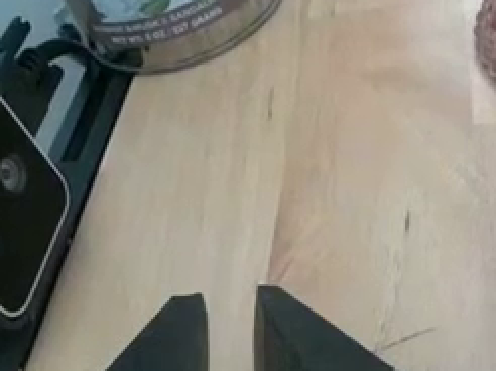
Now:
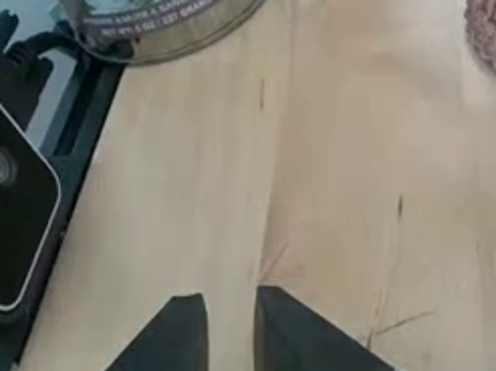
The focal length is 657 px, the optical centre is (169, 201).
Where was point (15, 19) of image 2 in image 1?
[26, 26]
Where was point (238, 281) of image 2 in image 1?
[245, 289]
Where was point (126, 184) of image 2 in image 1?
[133, 192]
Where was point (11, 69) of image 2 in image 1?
[22, 76]
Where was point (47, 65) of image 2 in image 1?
[57, 72]
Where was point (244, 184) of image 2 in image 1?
[252, 194]
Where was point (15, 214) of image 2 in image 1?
[23, 220]
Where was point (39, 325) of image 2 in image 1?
[45, 331]
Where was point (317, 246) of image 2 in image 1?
[324, 259]
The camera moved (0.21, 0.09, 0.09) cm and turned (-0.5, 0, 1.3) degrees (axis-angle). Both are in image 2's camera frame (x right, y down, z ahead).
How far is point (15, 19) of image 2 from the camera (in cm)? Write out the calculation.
In image 1: (26, 26)
Lens distortion: small
Without the rotation = (26, 26) rotated by (0.5, 0, -1.3) degrees = (22, 23)
Shift in x = 22 - 15 = 7 px, too small to triangulate
Depth ~ 19.0 cm
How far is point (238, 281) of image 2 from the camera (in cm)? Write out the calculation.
In image 1: (245, 289)
Lens distortion: small
Without the rotation = (245, 289) rotated by (0.5, 0, -1.3) degrees = (247, 281)
Shift in x = 247 - 238 = 9 px, too small to triangulate
Depth ~ 15.4 cm
